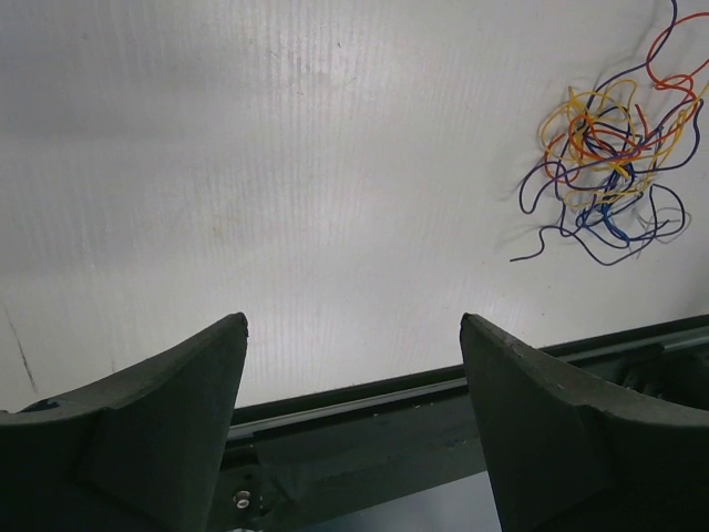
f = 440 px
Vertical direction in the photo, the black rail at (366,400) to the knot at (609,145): up.
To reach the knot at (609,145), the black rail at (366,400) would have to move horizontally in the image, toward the right.
